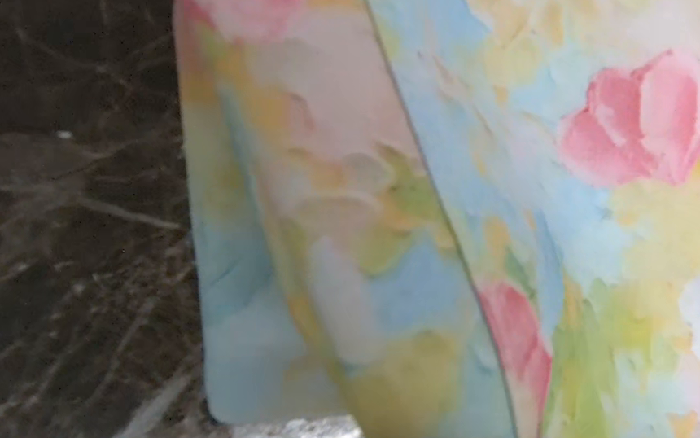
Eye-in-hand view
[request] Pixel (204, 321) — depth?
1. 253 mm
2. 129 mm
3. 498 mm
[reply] 2.
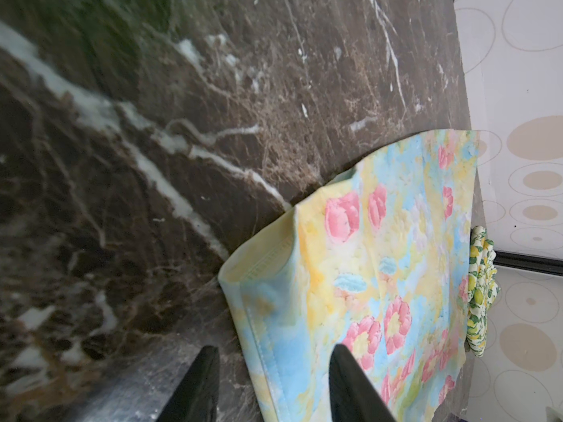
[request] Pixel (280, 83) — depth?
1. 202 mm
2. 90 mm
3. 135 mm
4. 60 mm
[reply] 3.
